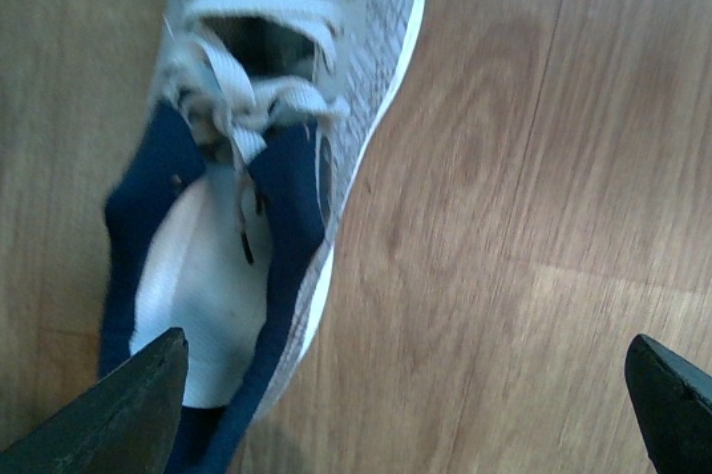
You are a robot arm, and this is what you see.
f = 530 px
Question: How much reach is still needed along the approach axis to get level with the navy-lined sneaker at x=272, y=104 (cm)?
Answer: 6.2 centimeters in the pointing direction.

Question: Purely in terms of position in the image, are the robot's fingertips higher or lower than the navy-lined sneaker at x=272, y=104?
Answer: In the image, the robot's fingertips appear lower than the navy-lined sneaker at x=272, y=104.

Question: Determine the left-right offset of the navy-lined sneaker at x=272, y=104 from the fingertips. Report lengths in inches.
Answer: My estimate is 1.3 inches left.

